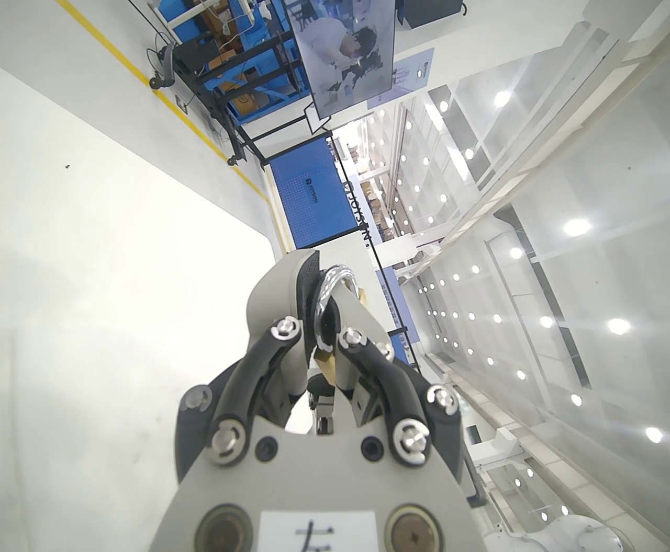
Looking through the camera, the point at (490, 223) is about 7.70 metres away.
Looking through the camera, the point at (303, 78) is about 2.38 metres away.
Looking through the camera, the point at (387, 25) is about 1.83 metres away.
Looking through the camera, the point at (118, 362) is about 0.24 metres away.
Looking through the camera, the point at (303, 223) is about 3.47 metres away.
